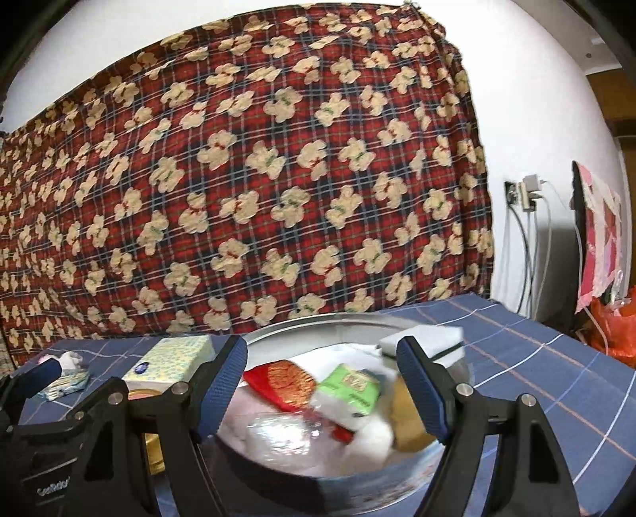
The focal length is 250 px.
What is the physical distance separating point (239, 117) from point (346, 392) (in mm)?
463

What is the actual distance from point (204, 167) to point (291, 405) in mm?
408

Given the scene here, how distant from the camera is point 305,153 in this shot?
42.2 cm

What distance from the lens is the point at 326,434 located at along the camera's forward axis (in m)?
0.166

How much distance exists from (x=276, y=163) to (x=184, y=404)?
0.434 meters

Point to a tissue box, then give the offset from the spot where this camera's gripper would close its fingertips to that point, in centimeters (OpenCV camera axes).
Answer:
(175, 362), offset (-18.1, 7.2, 12.0)

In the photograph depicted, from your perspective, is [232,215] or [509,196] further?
[509,196]

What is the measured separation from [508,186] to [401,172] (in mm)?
397

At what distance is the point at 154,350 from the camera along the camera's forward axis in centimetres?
28.0

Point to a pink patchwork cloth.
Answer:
(600, 227)

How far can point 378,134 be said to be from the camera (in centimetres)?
44.3

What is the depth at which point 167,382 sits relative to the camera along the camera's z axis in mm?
210

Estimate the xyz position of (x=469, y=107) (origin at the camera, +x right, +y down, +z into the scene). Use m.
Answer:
(0.368, -0.411, 0.416)

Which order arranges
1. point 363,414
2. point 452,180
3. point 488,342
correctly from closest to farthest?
1. point 363,414
2. point 488,342
3. point 452,180

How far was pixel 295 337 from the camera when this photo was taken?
0.344 meters

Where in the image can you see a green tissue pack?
(352,388)

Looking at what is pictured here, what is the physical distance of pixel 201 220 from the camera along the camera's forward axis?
1.327ft

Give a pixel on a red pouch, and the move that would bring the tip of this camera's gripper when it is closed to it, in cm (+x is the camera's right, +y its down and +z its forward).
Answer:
[284, 382], offset (-3.3, 6.0, 7.3)

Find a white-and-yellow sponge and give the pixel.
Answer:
[425,344]

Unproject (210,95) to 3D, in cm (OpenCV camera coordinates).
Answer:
(-22.7, -36.7, 36.5)

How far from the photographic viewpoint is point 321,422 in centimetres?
17.3

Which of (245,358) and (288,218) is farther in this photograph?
(288,218)

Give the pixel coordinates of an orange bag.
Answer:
[614, 326]
